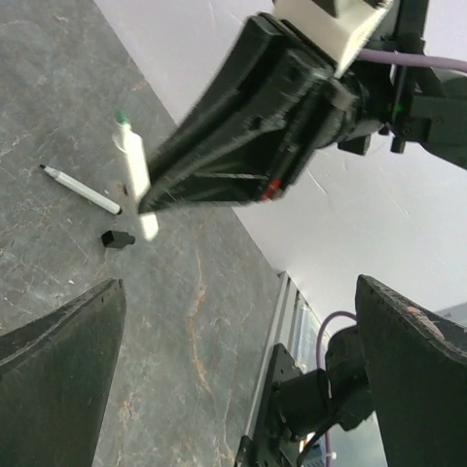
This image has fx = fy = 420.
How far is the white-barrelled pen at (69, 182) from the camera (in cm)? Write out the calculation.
Real size ~ 8.1 cm
Edges: (40, 165), (119, 211)
Size in the image = sqrt((119 - 40)**2 + (211 - 165)**2) = 91 px
Depth = focal length * real size / size in the image = 420 * 8.1 / 91 = 37.4 cm
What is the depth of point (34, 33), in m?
0.440
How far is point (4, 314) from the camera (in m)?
0.258
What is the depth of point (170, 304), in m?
0.414
